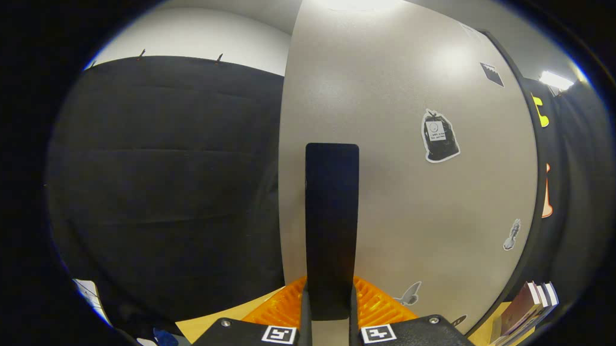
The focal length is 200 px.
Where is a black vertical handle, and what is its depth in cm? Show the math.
Position in the image: (331, 186)
Endpoints: (305, 231), (356, 231)
Apparent size = 356 − 305 = 51 px
Actual size ≈ 3.2 cm
Distance = focal length × actual size / apparent size = 200 × 3.2 / 51 = 12.5 cm
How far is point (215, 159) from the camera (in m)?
0.896
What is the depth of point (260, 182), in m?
1.110
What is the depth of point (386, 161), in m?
0.157
